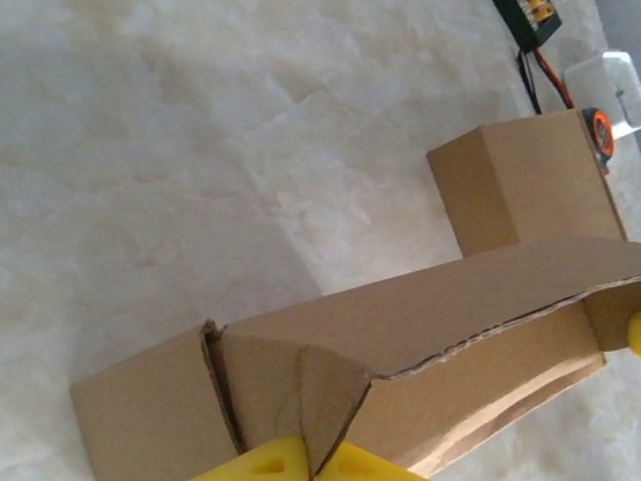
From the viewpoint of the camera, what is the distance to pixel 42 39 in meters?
0.260

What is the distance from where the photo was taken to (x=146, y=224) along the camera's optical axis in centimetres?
26.6

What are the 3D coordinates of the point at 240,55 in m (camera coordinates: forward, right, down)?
(0.329, -0.049, -0.112)

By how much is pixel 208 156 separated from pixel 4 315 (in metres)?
0.132

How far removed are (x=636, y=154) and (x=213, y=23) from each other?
1.784 ft

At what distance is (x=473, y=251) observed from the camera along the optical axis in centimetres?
39.8

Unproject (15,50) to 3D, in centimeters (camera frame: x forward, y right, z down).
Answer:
(25.1, -14.4, -9.0)

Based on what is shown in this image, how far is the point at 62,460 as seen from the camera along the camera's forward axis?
0.216m

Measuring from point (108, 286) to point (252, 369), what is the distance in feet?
0.553

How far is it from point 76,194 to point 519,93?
421mm

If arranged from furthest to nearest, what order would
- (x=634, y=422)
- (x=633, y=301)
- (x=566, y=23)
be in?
(x=566, y=23) > (x=634, y=422) > (x=633, y=301)

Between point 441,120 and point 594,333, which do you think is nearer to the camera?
point 594,333

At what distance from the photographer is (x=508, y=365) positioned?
16.5cm

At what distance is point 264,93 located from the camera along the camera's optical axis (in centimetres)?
33.3

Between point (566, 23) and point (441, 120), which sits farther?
point (566, 23)

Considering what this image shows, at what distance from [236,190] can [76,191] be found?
8.7cm

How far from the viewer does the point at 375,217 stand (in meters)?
0.362

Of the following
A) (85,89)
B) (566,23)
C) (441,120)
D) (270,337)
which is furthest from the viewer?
(566,23)

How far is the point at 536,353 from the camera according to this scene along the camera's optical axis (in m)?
0.173

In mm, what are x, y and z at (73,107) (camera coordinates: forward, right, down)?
(260, -121, -65)

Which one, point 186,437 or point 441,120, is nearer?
point 186,437

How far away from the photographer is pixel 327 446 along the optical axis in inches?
3.09

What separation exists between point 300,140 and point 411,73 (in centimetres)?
13.6
